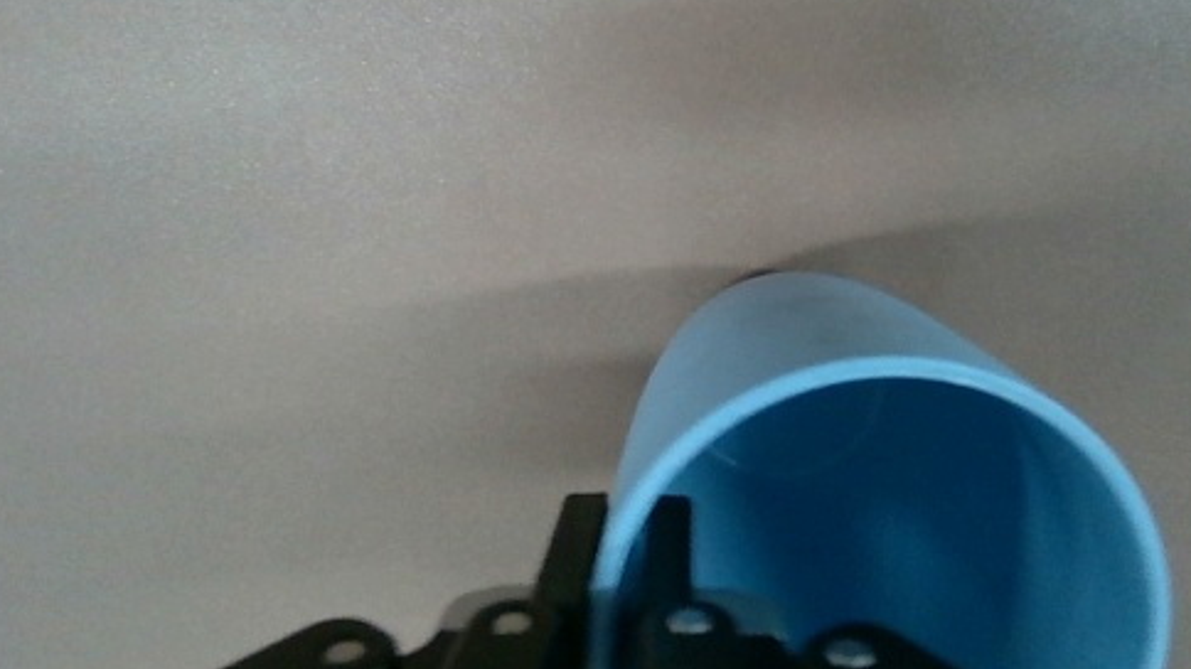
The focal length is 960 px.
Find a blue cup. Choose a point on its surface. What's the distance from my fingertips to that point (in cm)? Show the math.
Where the fingertips would meet: pixel (624, 589), depth ≈ 16.4 cm
Blue cup: pixel (869, 471), depth ≈ 22.1 cm
Ahead = object depth − fingertip depth = 22.1 − 16.4 = 5.7 cm
Right of the fingertips ≈ 5.3 cm
Down from the fingertips ≈ -0.6 cm
Total distance = √(ahead² + right² + down²) = √(5.7² + 5.3² + (-0.6)²) = 7.8 cm
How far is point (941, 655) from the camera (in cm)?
17.2
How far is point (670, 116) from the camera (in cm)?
21.2
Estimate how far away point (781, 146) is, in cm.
21.3
